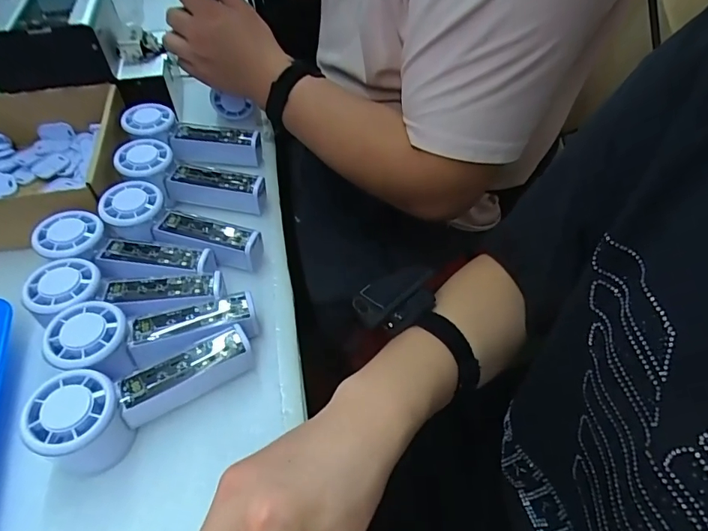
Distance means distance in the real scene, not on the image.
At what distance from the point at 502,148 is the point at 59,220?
0.410m

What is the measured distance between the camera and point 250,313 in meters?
0.382

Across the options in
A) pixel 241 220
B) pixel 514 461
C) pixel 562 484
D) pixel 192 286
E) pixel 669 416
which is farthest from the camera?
pixel 241 220

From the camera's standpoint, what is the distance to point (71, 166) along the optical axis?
0.556 meters

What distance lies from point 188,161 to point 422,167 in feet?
0.982

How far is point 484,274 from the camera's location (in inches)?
15.48

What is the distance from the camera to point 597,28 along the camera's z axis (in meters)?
0.391

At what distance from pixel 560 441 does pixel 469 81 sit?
0.941 feet

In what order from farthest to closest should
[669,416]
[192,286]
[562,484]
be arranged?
[192,286]
[562,484]
[669,416]

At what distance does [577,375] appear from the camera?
0.305m

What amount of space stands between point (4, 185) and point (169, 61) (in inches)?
10.17

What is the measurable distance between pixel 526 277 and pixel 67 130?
57.8 cm

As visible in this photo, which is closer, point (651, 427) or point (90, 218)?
point (651, 427)

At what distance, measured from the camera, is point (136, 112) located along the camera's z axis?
0.536 meters

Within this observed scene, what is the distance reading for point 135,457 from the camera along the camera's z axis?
338 mm

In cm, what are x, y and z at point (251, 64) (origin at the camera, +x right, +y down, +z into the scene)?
(-11.9, -23.4, 53.3)

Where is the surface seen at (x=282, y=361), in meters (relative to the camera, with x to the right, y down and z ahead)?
(-0.061, 0.082, 0.390)

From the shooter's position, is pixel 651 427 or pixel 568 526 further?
pixel 568 526

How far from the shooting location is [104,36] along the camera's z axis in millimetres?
564

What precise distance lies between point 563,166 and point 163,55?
53.4cm

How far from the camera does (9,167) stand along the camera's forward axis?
54.9cm

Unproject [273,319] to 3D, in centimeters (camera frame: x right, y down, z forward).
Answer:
(-7.3, 4.9, 41.6)
